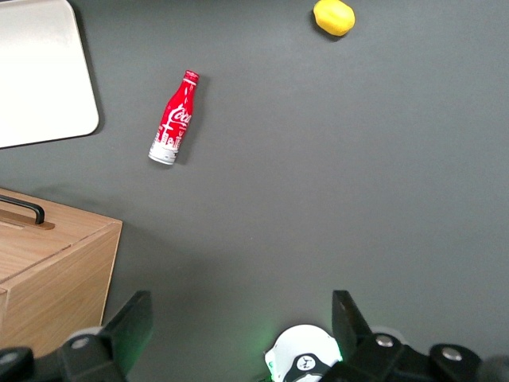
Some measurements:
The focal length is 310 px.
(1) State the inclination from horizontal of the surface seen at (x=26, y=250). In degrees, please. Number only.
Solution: 88
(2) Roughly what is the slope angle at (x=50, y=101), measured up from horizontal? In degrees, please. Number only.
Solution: 1
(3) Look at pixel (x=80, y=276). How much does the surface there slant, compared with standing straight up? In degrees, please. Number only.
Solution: 1
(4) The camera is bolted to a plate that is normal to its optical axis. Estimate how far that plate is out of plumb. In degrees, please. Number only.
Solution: 81
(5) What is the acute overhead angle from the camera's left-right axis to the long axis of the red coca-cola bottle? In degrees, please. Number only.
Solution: 68
